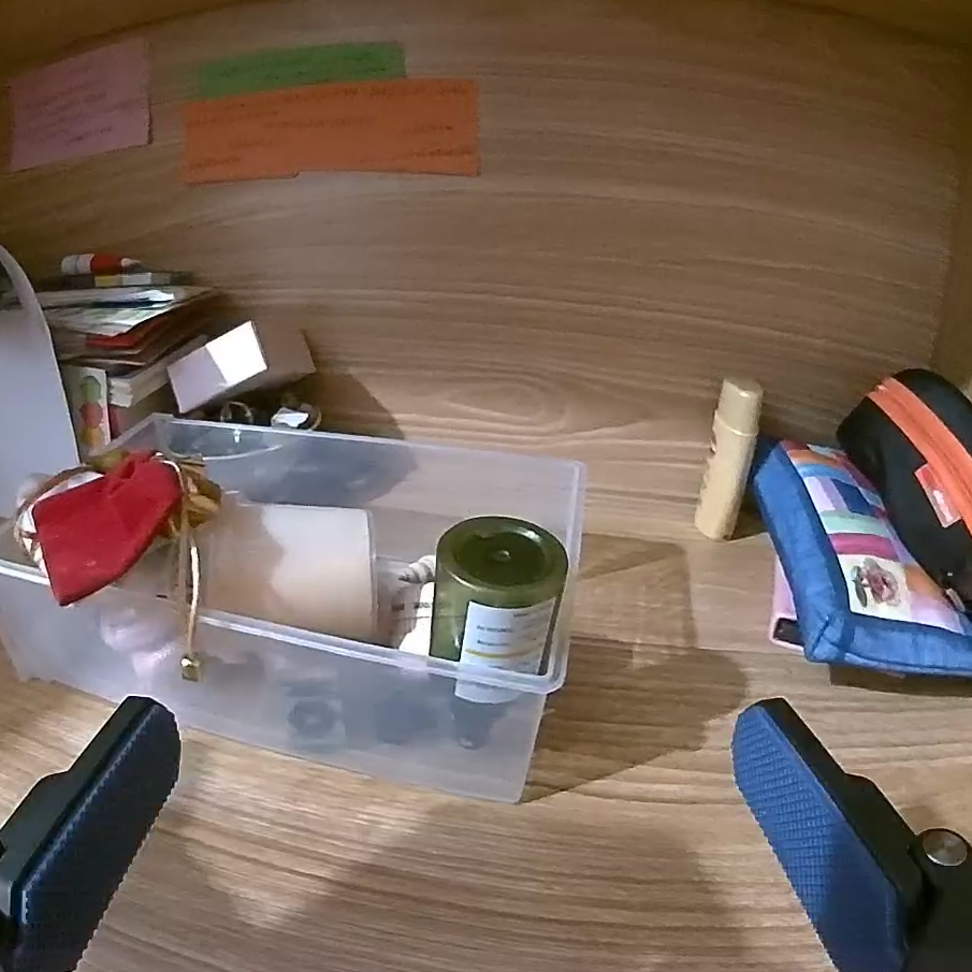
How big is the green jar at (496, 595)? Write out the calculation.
Physical size ~ 5.0 cm
Opposite edges: (486, 666), (508, 517)
Size in the image = sqrt((508 - 486)**2 + (666 - 517)**2) = 151 px
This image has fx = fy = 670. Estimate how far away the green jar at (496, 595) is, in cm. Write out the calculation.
Distance from the camera = focal length * physical size / size in the image = 670 * 5.0 / 151 = 22.2 cm
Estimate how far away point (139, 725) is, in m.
0.092
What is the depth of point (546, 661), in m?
0.211
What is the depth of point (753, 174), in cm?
33.4
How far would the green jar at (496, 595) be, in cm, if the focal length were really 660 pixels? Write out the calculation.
Distance from the camera = focal length * physical size / size in the image = 660 * 5.0 / 151 = 21.9 cm
